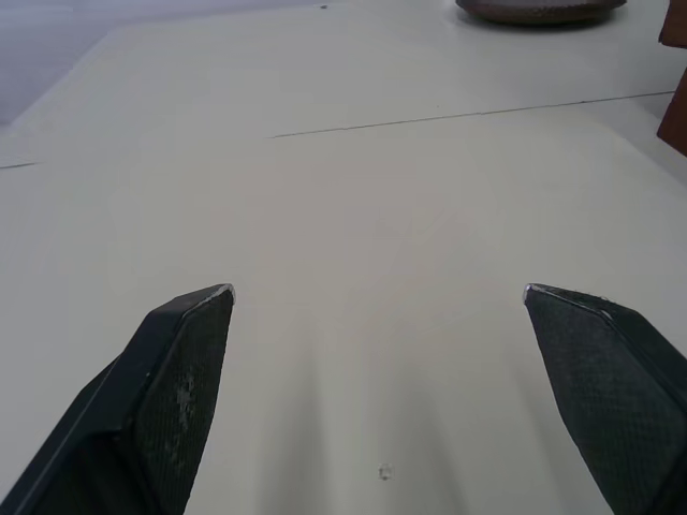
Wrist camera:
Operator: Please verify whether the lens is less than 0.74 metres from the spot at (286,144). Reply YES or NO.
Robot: YES
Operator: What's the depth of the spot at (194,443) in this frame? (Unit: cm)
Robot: 7.3 centimetres
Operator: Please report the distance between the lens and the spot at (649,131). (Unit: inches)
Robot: 10.9 inches
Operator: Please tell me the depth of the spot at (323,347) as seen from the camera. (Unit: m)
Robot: 0.170 metres
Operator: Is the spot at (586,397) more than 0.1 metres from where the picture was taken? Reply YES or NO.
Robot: NO
